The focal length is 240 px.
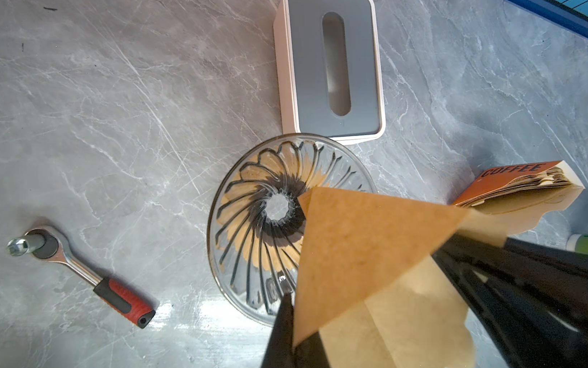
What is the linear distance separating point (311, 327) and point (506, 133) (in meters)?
0.571

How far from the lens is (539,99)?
48.4 cm

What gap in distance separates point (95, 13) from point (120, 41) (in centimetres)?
3.7

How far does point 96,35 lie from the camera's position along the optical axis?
0.269m

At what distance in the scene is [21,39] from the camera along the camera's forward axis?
251 millimetres

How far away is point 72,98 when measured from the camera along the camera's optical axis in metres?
0.265

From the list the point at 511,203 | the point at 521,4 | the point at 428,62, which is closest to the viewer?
the point at 511,203

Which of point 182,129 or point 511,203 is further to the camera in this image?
point 511,203

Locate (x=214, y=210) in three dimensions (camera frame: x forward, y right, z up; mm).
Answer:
(133, -43, -13)

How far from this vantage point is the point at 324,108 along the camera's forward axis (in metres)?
0.287

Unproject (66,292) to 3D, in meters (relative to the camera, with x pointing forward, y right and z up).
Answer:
(0.270, -0.246, -0.109)

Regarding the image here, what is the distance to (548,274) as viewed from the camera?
8.6 centimetres

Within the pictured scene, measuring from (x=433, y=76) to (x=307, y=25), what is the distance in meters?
0.258

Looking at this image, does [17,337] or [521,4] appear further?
[521,4]

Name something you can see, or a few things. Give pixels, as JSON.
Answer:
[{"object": "coffee filter", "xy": [362, 242]}]

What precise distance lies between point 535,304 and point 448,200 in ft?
1.231

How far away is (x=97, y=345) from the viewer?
0.918ft

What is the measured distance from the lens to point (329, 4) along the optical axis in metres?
0.286
